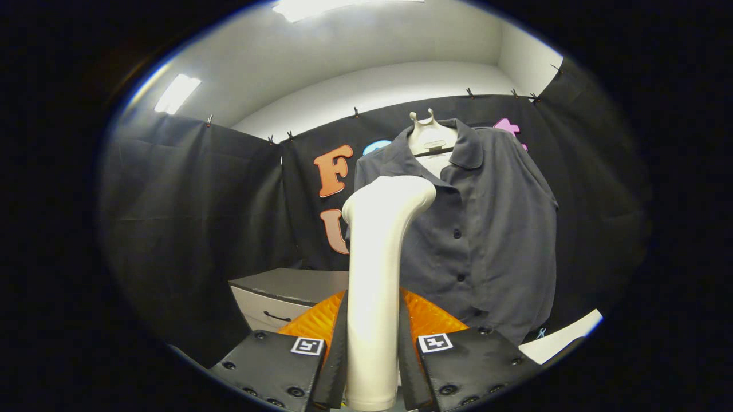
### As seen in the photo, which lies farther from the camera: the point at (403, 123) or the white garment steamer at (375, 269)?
point at (403, 123)

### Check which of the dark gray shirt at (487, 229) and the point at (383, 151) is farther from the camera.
point at (383, 151)

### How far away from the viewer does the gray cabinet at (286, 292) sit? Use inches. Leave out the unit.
18.9

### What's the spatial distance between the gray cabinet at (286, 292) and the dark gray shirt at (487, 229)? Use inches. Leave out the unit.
22.1

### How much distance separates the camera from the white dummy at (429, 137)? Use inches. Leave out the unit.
16.1

